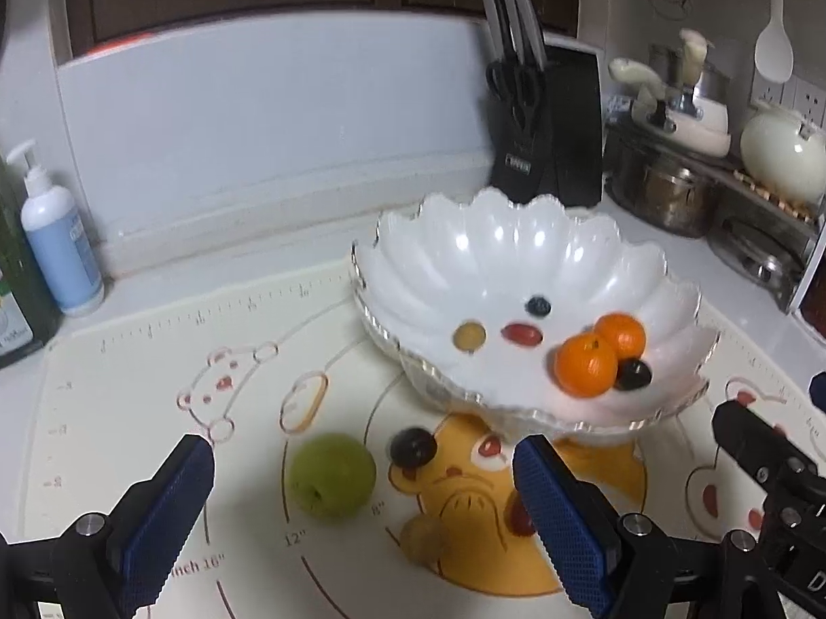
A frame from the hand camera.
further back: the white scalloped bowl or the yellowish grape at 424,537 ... the white scalloped bowl
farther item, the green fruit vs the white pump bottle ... the white pump bottle
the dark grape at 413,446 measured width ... 0.029 meters
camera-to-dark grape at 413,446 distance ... 0.231 meters
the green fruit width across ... 0.048 meters
